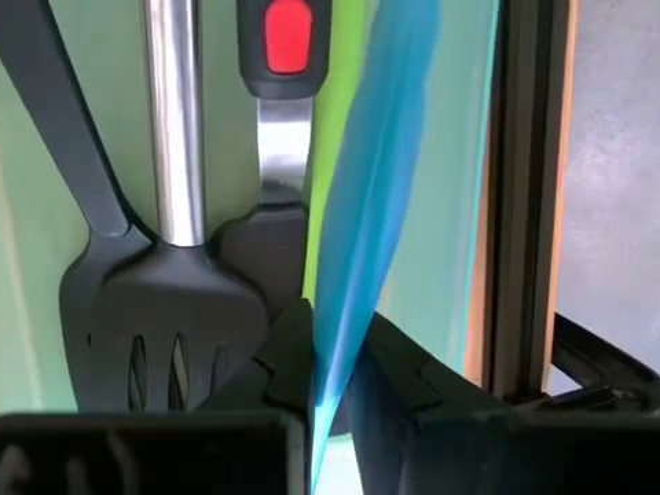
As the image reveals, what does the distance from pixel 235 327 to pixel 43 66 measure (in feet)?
0.394

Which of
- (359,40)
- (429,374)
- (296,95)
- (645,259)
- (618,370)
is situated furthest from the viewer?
(645,259)

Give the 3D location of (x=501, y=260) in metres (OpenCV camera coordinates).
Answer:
(0.076, 0.006, 0.208)

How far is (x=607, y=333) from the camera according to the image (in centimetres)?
126.6

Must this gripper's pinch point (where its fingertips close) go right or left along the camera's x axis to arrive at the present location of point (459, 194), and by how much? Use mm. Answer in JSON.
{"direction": "right", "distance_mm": 57}

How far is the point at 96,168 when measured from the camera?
5.81 inches

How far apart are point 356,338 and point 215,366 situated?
132mm

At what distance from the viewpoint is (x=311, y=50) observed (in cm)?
12.4

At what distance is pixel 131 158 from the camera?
181mm

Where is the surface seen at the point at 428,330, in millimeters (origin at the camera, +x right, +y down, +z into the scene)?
(45, 39, 216)

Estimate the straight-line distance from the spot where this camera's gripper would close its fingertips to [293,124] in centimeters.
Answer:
6.8

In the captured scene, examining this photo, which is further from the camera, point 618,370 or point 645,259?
point 645,259

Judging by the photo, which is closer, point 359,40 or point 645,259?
point 359,40

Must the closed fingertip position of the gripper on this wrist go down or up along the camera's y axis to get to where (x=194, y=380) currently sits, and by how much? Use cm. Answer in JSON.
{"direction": "down", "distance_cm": 4.2}

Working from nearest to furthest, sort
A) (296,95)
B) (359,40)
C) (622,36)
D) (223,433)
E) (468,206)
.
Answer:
1. (223,433)
2. (296,95)
3. (359,40)
4. (468,206)
5. (622,36)

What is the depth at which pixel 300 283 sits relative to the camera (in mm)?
195

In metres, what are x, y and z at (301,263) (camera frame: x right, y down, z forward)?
(-0.013, 0.007, 0.192)

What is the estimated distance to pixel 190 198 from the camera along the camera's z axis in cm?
15.7

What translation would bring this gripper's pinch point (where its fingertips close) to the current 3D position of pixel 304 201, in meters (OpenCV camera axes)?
(-0.011, -0.037, 0.076)

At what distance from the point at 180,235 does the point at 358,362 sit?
0.348 ft

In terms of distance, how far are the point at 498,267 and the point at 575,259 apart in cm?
111.3

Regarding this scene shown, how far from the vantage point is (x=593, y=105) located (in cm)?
108.4

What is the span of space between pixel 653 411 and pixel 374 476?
0.628 ft

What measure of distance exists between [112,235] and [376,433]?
139 millimetres

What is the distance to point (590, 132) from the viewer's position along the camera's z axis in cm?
109.9

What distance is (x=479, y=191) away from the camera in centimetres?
20.3

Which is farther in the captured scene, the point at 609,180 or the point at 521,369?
the point at 609,180
